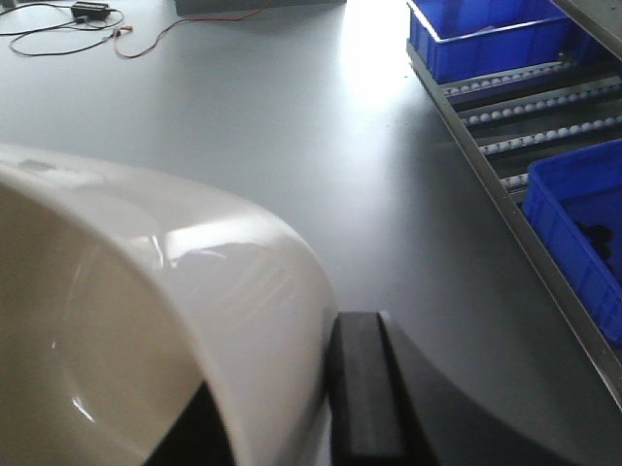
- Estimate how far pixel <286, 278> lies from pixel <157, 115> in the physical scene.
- approx. 1.87 metres
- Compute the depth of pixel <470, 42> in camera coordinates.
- approx. 1.52 metres
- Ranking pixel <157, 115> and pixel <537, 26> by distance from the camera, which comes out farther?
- pixel <157, 115>
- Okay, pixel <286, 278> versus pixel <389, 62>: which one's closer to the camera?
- pixel <286, 278>
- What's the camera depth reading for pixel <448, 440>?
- approx. 0.07 metres
